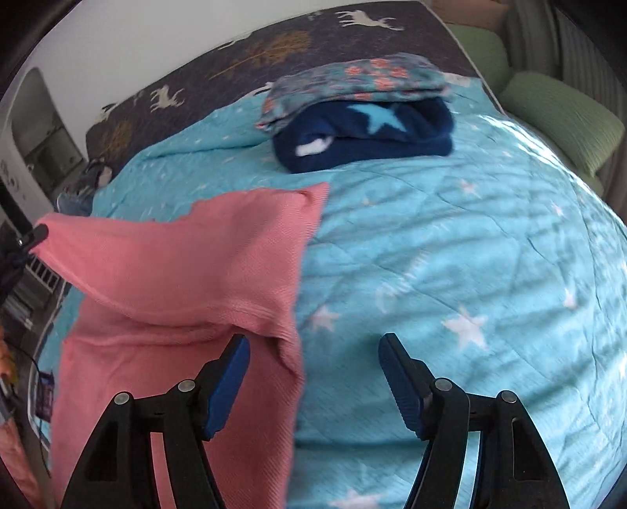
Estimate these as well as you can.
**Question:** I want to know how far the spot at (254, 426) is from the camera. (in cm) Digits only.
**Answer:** 10.6

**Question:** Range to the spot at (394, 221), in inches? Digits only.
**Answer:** 7.0

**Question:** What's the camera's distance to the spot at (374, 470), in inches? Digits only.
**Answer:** 3.4

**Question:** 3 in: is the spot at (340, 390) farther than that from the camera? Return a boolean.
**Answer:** True

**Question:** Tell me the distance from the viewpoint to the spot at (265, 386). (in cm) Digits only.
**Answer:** 12.0

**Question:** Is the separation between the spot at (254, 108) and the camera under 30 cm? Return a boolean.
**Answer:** False

